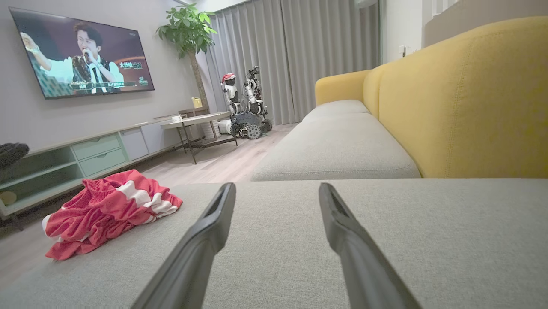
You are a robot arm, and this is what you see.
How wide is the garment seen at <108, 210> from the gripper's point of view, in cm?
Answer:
13.4 cm.
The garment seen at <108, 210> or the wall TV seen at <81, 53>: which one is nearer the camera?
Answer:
The garment.
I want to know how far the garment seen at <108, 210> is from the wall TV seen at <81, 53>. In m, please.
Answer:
2.520 m.
